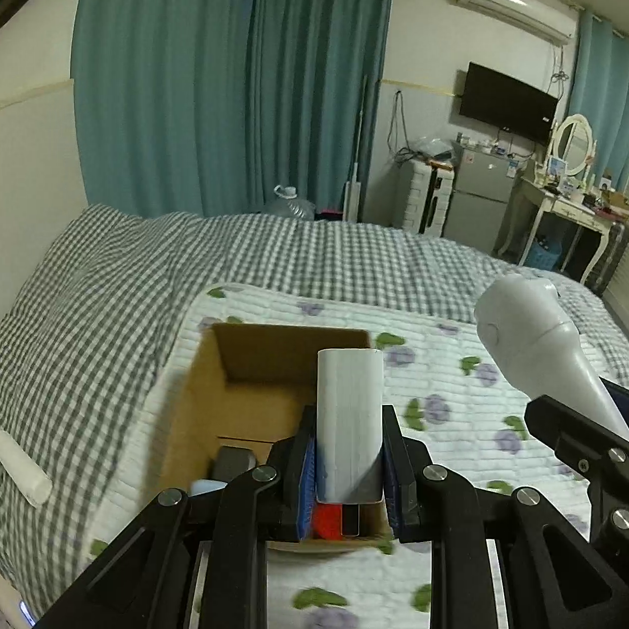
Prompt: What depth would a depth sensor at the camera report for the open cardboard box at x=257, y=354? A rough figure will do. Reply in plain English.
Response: The open cardboard box at x=257, y=354 sits about 0.36 meters away.

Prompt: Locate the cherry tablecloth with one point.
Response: I can't see the cherry tablecloth here.

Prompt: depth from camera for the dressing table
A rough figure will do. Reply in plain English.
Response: That's 1.57 meters.

